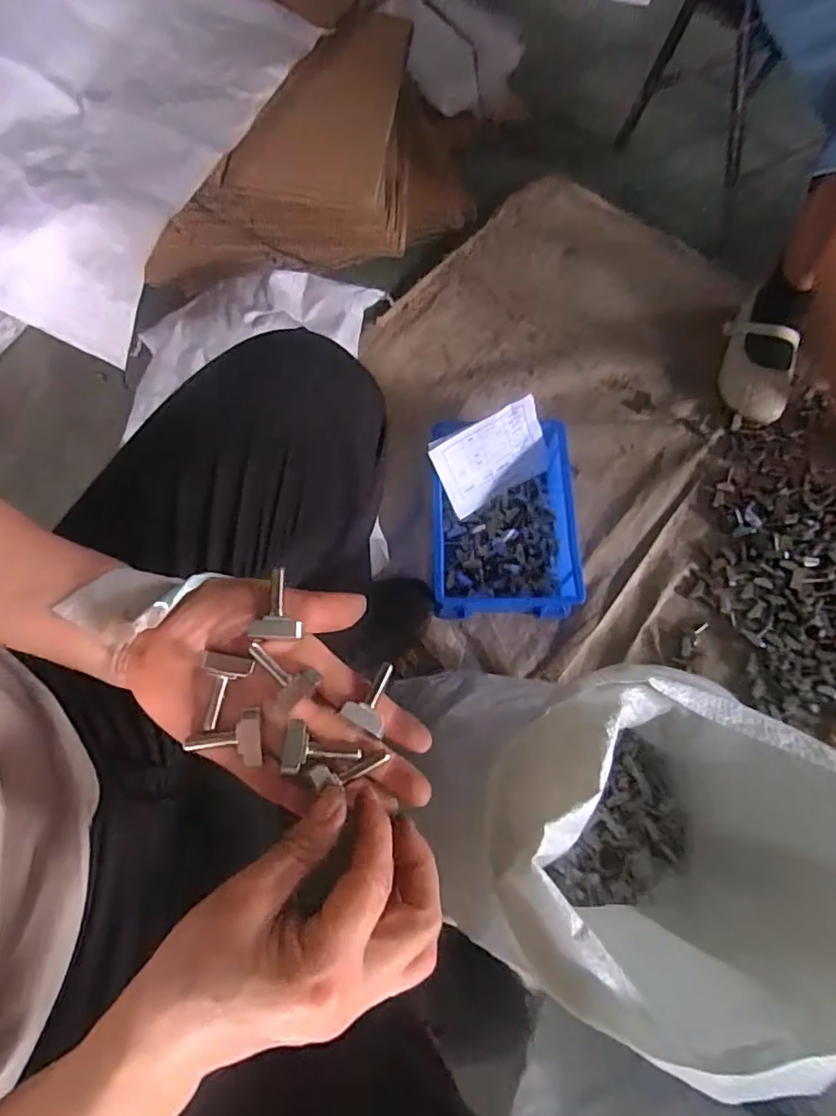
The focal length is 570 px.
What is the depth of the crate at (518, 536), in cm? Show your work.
Edge pixels: (546, 421), (546, 619)
True span ~ 25.1 cm
Span in pixels = 619 - 421 = 198 px
Depth = focal length * true span / span in pixels = 570 * 25.1 / 198 = 72.3 cm
